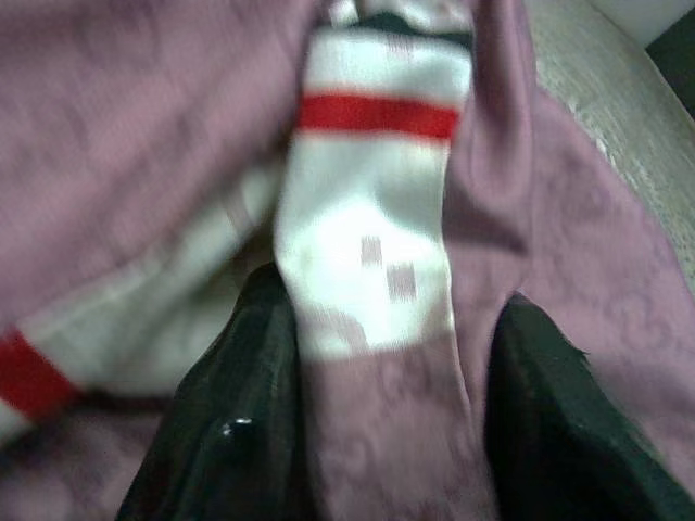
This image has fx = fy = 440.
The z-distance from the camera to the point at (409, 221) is 84 millimeters.
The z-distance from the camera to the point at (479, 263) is 91 millimeters.
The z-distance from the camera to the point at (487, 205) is 91 millimeters.
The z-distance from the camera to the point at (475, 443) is 73 millimeters.
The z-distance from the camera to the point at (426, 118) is 82 millimeters.
